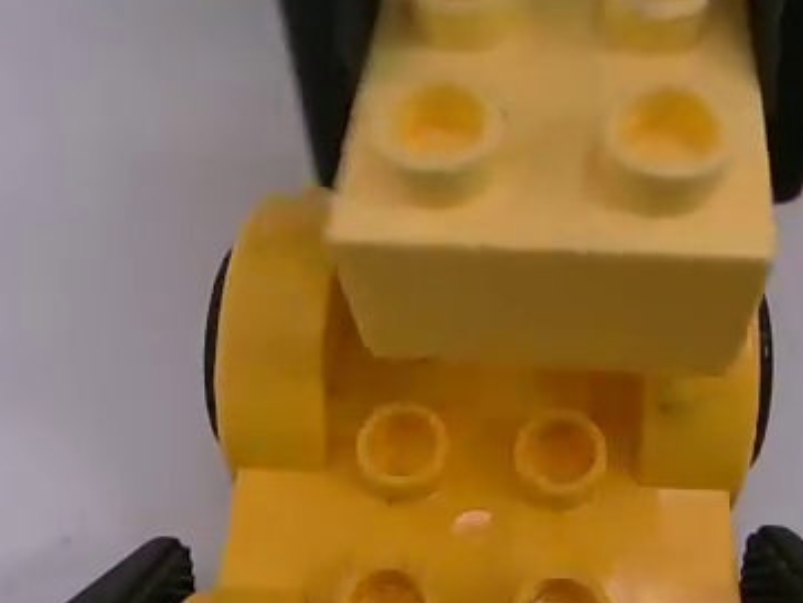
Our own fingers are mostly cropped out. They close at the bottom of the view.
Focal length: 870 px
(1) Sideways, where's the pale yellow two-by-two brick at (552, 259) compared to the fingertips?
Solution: Right 0.2 inches
